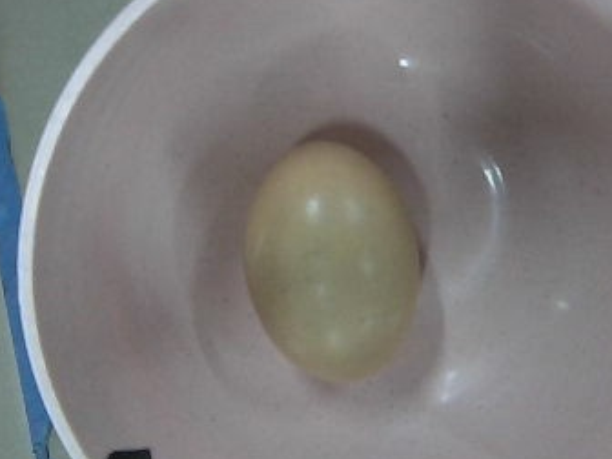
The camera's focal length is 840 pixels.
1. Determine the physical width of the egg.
4.1 cm
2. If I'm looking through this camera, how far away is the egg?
19.3 cm
